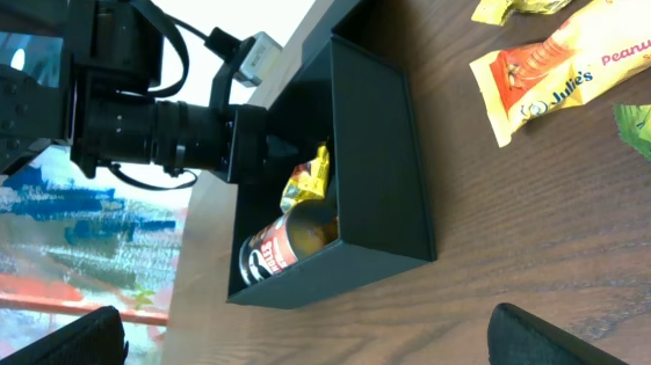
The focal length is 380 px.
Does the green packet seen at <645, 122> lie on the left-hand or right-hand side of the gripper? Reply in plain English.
The green packet seen at <645, 122> is positioned to the gripper's right.
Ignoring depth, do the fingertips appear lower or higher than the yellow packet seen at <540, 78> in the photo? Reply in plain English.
The fingertips are lower in the photo.
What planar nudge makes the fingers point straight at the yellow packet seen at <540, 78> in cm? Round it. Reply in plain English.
The sideways and vertical offset from the gripper's axis to the yellow packet seen at <540, 78> is 12 centimetres right and 5 centimetres up.
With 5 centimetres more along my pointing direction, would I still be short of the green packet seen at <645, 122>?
Yes
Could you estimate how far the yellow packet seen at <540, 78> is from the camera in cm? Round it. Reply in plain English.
In this image, the depth of the yellow packet seen at <540, 78> is roughly 19 centimetres.
